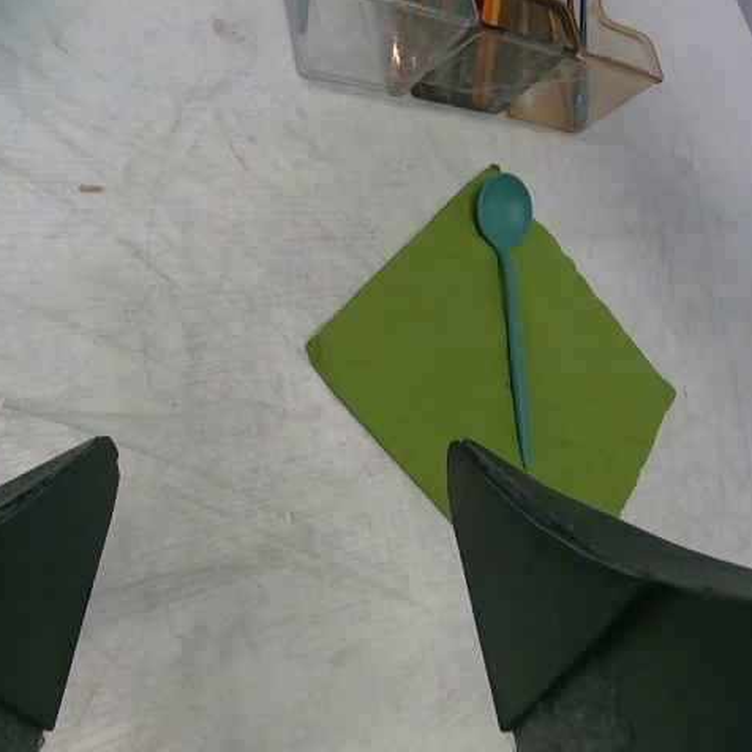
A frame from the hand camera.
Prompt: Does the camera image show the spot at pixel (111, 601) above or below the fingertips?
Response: The spot at pixel (111, 601) appears below the fingertips in the camera image.

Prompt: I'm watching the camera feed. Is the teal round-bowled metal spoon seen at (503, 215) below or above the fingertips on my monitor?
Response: The teal round-bowled metal spoon seen at (503, 215) appears above the fingertips in the photo.

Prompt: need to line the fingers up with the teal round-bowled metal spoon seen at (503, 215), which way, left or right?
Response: Right, no doubt.

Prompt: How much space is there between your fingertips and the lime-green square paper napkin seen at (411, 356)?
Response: It's 19.1 centimeters.

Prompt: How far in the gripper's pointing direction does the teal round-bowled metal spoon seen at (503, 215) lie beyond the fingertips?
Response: It's 23.7 centimeters.

